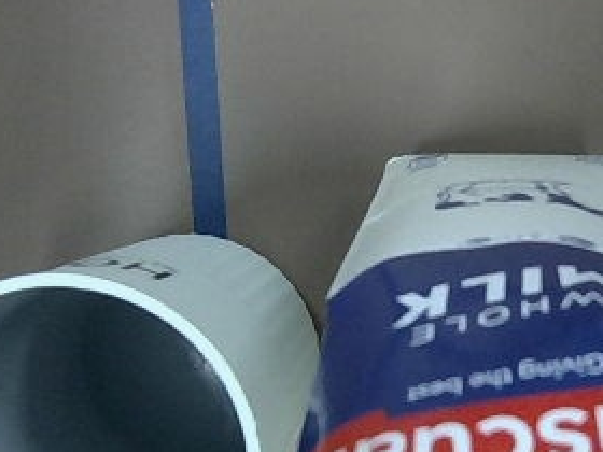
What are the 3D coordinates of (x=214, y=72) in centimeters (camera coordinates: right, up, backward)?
(-2.5, 4.4, -29.9)

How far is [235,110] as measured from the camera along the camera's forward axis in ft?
0.98

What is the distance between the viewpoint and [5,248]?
1.040 ft

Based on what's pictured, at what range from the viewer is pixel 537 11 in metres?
0.28

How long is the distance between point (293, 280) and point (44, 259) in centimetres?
7.6

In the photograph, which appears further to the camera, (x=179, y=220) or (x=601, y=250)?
(x=179, y=220)

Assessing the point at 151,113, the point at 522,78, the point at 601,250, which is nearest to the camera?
the point at 601,250

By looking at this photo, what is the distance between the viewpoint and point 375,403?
0.433 ft

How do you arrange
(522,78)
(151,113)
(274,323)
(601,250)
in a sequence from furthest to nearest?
(151,113)
(522,78)
(274,323)
(601,250)

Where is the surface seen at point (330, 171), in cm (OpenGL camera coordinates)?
(0.9, 1.6, -29.6)

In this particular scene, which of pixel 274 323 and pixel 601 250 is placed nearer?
pixel 601 250

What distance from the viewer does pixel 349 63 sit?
0.955 ft

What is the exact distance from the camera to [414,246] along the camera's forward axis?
0.17 m

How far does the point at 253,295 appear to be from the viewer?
0.853ft

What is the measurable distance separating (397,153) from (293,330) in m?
0.06

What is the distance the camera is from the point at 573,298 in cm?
14.2

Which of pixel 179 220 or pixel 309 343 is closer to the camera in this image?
pixel 309 343

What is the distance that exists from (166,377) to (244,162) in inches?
2.79

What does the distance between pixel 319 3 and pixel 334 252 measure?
0.07 metres

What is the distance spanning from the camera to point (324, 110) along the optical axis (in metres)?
0.29

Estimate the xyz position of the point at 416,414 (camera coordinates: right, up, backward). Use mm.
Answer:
(15, -24, -127)

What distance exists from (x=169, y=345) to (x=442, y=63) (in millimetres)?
118

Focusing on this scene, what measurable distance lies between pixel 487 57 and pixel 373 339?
0.514 ft
